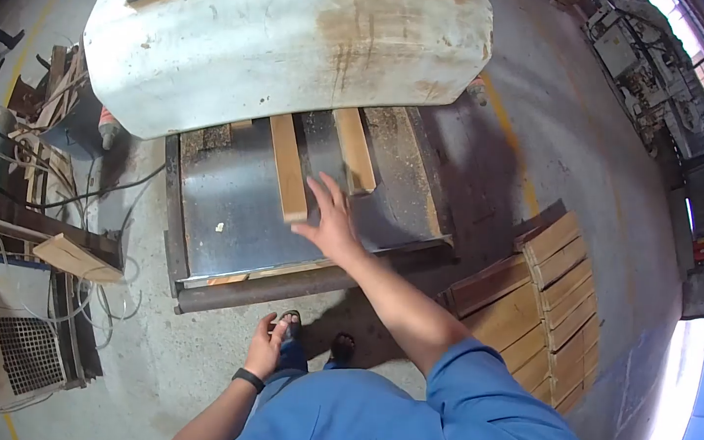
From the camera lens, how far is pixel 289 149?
0.64 m

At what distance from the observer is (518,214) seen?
6.175 ft

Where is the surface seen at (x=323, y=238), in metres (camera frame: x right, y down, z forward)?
(-0.048, 0.032, 0.512)

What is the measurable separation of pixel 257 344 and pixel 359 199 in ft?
1.29

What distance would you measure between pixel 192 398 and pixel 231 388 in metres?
1.16

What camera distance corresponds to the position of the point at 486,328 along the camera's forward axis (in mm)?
1247

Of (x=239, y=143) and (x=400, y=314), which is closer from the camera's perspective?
(x=400, y=314)

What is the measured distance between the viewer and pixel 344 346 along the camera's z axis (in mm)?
1361

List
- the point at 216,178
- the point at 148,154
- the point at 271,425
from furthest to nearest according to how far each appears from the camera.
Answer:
the point at 148,154, the point at 216,178, the point at 271,425

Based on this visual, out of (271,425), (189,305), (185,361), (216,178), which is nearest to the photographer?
(271,425)

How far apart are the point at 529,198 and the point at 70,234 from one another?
8.818 feet

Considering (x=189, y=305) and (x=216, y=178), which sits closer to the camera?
(x=189, y=305)

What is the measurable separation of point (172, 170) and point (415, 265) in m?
0.77

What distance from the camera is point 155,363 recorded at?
1.21 metres

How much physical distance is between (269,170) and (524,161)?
2.02 meters

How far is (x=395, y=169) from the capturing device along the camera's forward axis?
759 mm

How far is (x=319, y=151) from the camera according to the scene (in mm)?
724

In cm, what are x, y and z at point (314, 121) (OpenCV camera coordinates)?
(-9.0, -25.4, 74.2)

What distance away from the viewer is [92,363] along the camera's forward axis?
1.07m

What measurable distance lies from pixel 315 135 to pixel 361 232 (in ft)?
0.87

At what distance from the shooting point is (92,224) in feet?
4.23

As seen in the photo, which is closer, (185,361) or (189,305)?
(189,305)

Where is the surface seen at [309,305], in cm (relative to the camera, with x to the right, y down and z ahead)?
(-20.1, 41.4, 141.8)
